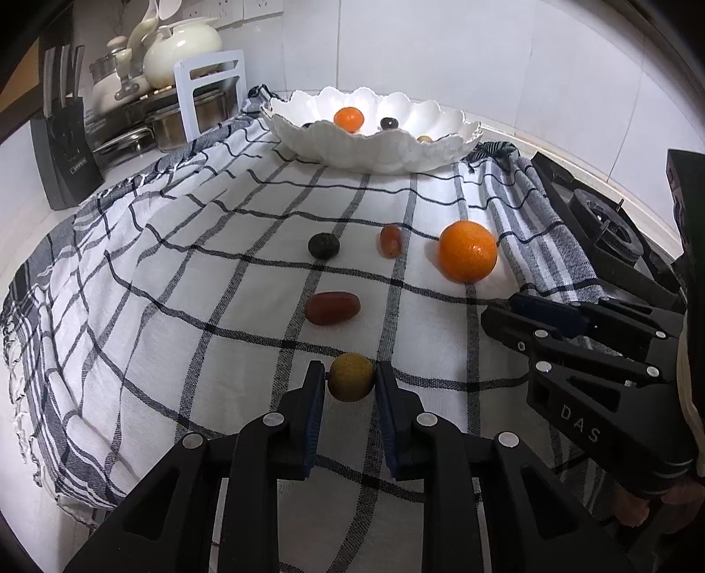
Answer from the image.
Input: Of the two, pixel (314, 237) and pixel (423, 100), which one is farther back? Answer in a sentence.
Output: Seen from the camera, of pixel (314, 237) and pixel (423, 100) the further one is pixel (423, 100).
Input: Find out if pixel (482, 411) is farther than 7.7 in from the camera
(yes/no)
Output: no
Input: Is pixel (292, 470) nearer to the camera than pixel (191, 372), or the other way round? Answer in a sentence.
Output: For pixel (191, 372) versus pixel (292, 470), closer to the camera is pixel (292, 470).
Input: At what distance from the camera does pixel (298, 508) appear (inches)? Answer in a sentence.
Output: Pixel (298, 508) appears at a camera distance of 3.7 in.
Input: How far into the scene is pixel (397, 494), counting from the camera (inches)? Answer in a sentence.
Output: Pixel (397, 494) lies at roughly 3.9 in from the camera.
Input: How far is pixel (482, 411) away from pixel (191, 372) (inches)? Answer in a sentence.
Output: The distance of pixel (482, 411) from pixel (191, 372) is about 6.5 in.
